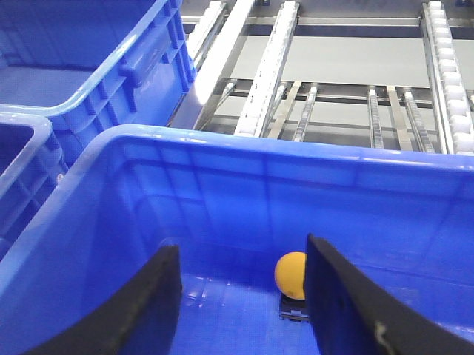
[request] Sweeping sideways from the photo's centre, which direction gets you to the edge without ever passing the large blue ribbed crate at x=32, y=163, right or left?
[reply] right
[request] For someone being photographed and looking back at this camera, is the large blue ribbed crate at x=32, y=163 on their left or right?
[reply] right
